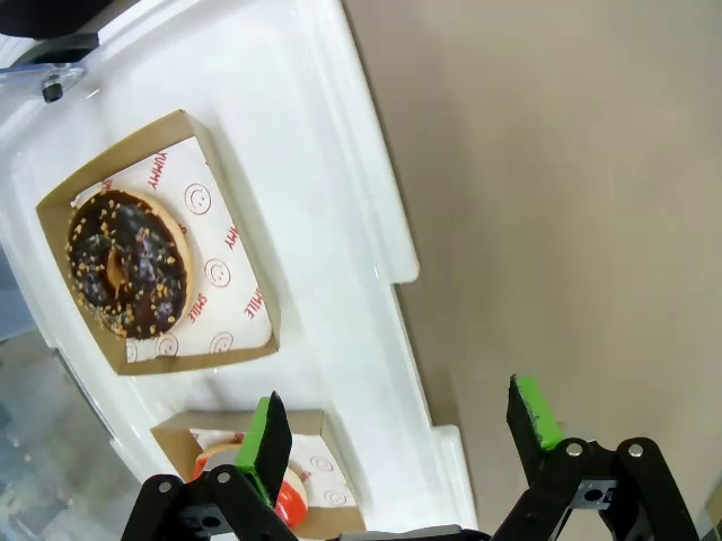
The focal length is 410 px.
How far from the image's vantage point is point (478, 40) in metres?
0.177

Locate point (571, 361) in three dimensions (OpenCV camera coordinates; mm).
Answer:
(145, 54, 240)

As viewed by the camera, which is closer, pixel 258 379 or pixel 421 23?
pixel 421 23

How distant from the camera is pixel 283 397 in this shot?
9.96 inches

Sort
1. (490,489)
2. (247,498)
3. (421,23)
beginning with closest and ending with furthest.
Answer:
(247,498) < (421,23) < (490,489)

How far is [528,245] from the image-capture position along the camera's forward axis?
214mm

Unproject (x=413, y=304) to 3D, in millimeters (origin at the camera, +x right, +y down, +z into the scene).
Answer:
(35, 14, 230)

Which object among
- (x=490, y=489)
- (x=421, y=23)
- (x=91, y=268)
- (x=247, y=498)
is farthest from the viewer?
(x=490, y=489)

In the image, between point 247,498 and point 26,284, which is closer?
point 247,498

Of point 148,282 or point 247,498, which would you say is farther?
point 148,282

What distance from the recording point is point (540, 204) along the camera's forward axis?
0.206 metres

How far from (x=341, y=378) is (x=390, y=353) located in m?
0.034

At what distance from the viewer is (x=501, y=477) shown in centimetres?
28.1

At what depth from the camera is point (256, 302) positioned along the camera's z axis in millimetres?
225

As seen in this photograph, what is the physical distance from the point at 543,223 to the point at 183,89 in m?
0.207

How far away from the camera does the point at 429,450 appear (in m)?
0.268

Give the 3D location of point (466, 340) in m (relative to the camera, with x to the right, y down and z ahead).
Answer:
(0.068, 0.037, 0.237)

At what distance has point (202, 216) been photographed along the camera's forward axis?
0.691ft

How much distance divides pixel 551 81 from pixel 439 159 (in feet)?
0.253

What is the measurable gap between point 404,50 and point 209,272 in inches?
6.23

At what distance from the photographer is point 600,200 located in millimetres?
203

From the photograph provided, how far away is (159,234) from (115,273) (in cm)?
4.2

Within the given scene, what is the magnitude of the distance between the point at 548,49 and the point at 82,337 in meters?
0.354
